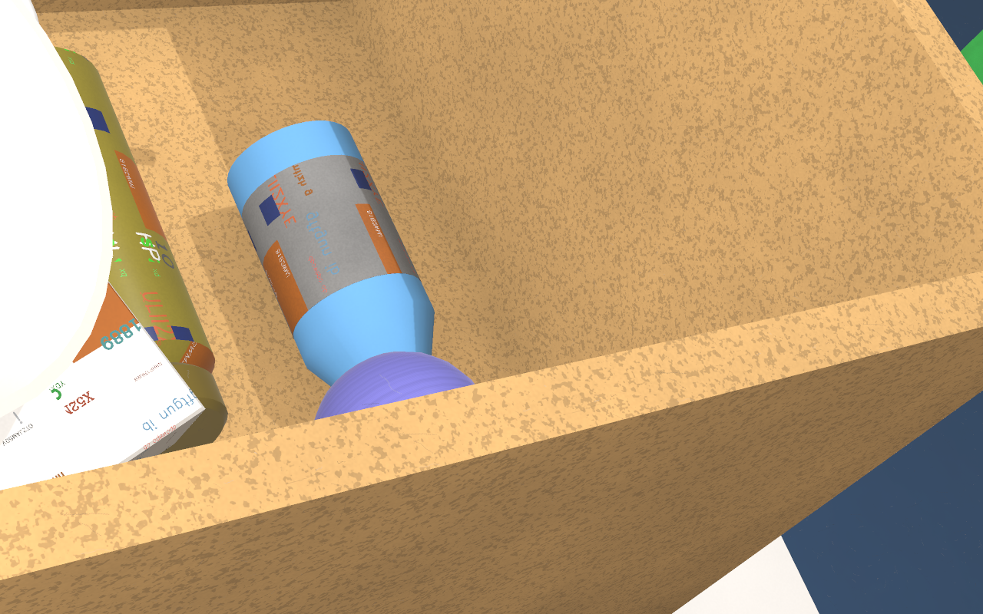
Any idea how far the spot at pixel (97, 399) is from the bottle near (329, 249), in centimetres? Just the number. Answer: 17.0
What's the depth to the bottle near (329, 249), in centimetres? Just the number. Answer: 49.9
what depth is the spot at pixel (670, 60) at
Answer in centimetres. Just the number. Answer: 47.6
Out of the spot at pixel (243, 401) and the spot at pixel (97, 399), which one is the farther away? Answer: spot at pixel (243, 401)
